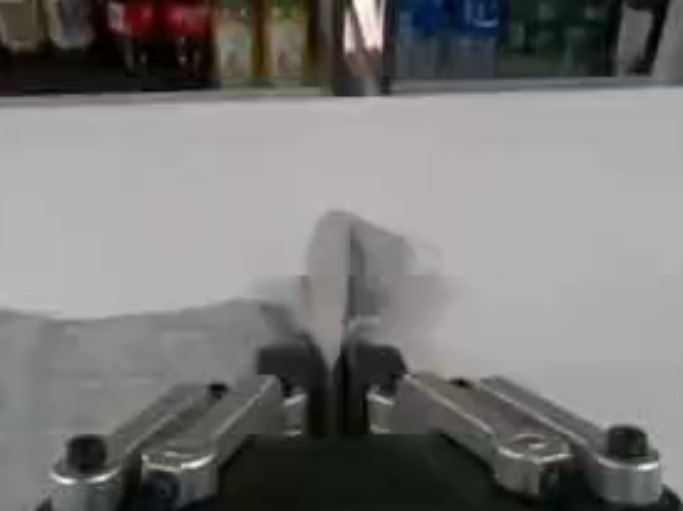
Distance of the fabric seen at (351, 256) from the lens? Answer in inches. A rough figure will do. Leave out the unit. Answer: 10
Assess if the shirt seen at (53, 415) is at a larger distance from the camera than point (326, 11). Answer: no
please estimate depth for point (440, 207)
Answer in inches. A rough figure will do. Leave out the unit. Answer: 11
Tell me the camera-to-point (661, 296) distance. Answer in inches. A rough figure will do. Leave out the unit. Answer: 10
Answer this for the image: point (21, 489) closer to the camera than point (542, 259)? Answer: yes
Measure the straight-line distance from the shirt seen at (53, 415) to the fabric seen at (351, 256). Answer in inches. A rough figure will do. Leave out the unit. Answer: 4
